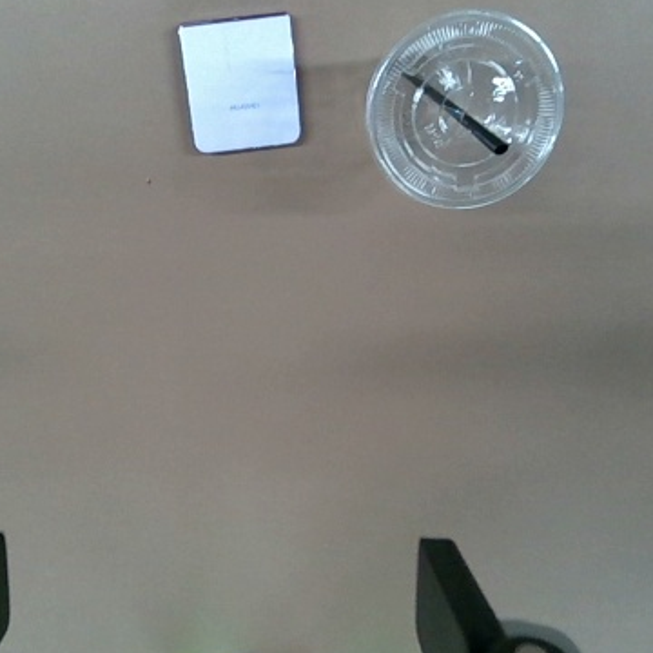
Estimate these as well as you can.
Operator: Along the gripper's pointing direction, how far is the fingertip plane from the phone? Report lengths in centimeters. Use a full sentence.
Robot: Measured along the approach axis, the fingertips are short of the phone by 33.2 cm.
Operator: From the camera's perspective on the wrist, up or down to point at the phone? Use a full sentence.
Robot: In the camera picture, the vertical way to aim at the phone is up.
